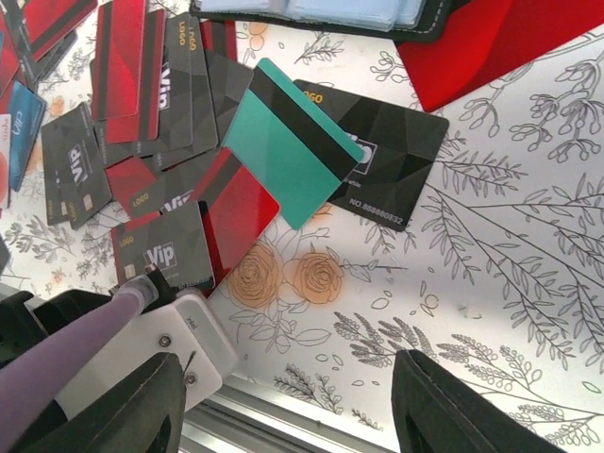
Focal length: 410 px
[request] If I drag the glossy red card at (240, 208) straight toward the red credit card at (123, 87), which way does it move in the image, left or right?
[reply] Left
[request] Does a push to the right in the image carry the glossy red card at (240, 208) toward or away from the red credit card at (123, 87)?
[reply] Away from
